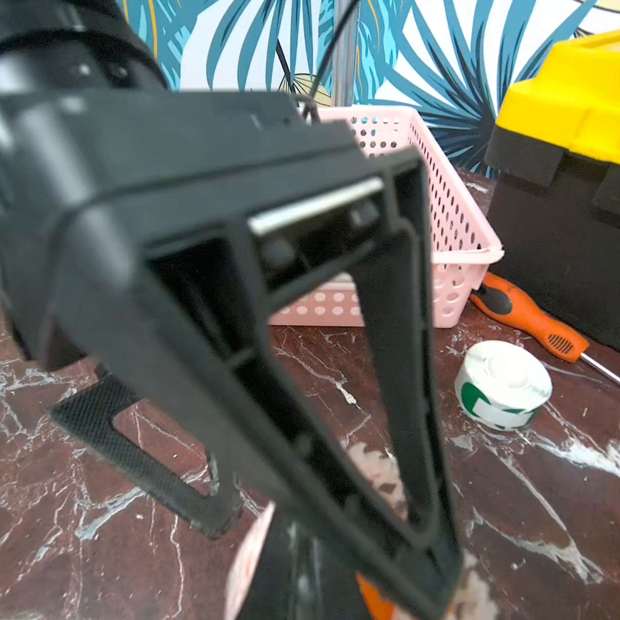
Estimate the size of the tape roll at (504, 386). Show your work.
Physical size ~ 5.9 cm
Edge pixels: (483, 423), (521, 348)
Size in the image = sqrt((521 - 483)**2 + (423 - 348)**2) = 84 px
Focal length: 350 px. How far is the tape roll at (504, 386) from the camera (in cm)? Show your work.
Depth = focal length * physical size / size in the image = 350 * 5.9 / 84 = 24.6 cm
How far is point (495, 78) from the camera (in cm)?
48.2
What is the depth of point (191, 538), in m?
0.198
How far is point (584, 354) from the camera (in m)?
0.275
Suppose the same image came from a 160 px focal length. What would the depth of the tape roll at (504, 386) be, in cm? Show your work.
Depth = focal length * physical size / size in the image = 160 * 5.9 / 84 = 11.2 cm
